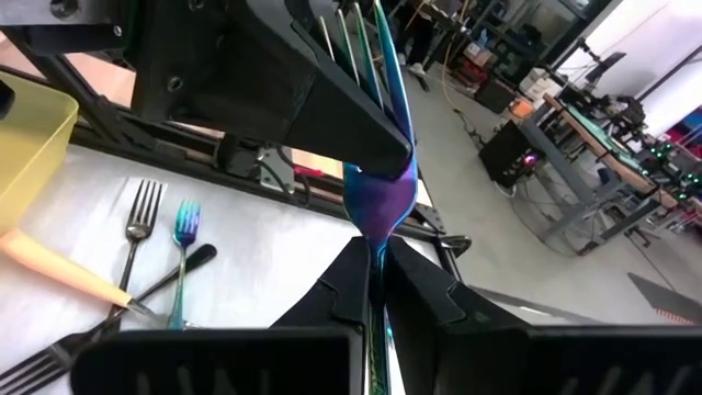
depth of the iridescent fork at (377, 192) relative to the spot at pixel (308, 319), how much more
Report lengths in centimetres. Answer in a sentence.
Answer: Behind the spot at pixel (308, 319), at a greater camera distance, sits the iridescent fork at (377, 192), by 4.8 cm.
Can you measure the spot at pixel (308, 319) to the iridescent fork at (377, 192) (centimetres)? Answer in a sentence.
Answer: The segment joining the spot at pixel (308, 319) and the iridescent fork at (377, 192) has a length of 5.5 cm.
Which has the lower depth value, the spot at pixel (543, 164) or the spot at pixel (411, 239)? Answer in a sentence.
Answer: Of the spot at pixel (411, 239) and the spot at pixel (543, 164), the one nearer the lens is the spot at pixel (411, 239).
What's the range from the camera to the spot at pixel (440, 198) (centimetres)? Answer in a sentence.
Answer: In this image, the depth of the spot at pixel (440, 198) is roughly 272.0 cm.
Does the spot at pixel (365, 243) sit beyond the 20 cm mark from the camera?
Answer: No.
